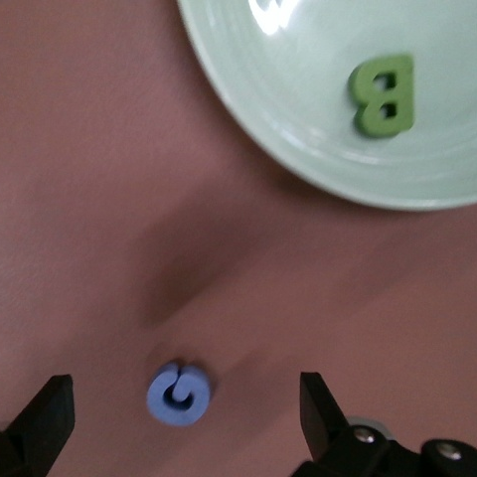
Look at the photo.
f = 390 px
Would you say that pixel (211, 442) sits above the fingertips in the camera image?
No.
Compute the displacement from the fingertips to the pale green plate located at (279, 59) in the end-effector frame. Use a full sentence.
It needs 1.5 in to the right, 5.3 in up and 0.3 in forward.
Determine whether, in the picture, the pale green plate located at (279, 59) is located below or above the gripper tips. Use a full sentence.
The pale green plate located at (279, 59) appears above the gripper tips in the picture.
